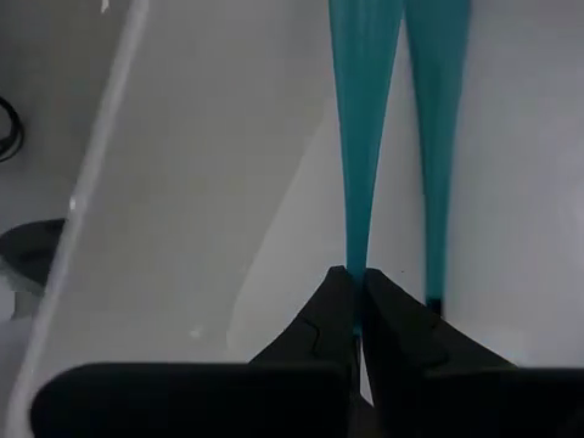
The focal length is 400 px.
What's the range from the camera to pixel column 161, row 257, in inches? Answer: Estimated at 4.6 inches.
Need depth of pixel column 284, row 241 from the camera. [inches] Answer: Its depth is about 6.2 inches.
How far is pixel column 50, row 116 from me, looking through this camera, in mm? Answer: I'd say 1547 millimeters.
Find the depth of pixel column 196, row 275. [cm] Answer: Looks like 14.0 centimeters.
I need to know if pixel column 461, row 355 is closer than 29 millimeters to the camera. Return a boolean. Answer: false
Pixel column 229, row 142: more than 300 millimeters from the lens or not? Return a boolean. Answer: false
